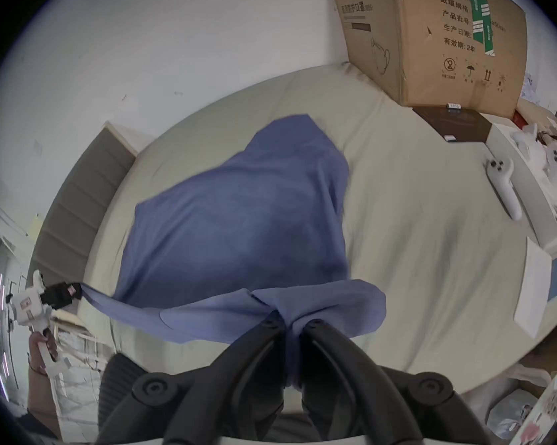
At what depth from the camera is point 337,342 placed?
2.56 inches

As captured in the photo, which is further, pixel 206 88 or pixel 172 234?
pixel 206 88

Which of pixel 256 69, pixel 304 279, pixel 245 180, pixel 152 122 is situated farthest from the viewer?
pixel 152 122

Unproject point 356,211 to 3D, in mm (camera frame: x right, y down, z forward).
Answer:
(120, -19, 276)

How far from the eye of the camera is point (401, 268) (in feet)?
0.687

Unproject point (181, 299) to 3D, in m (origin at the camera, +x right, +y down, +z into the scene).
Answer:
(-0.181, 0.139, 0.302)

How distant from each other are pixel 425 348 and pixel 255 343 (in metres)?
0.227

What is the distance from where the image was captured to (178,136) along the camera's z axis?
32.03 inches

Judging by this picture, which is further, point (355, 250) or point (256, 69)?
point (256, 69)

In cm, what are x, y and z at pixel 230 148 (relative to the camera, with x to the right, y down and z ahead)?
(-13.7, -21.2, 50.6)

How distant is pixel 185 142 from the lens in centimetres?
70.6

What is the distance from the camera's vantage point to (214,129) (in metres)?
0.646

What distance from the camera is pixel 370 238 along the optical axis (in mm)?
246

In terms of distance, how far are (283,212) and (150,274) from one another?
344 mm

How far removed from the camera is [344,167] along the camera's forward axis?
31.8cm

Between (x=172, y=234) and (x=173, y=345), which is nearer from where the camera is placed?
(x=173, y=345)

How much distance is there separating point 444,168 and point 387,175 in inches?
4.93

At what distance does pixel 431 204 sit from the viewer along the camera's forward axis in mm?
233

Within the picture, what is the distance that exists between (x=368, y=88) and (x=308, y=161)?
16.77 inches

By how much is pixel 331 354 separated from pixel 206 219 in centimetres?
36.2

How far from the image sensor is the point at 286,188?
33.8cm

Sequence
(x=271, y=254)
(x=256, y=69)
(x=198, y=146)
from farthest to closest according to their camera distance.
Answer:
(x=256, y=69) → (x=198, y=146) → (x=271, y=254)

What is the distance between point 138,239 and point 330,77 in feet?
2.916
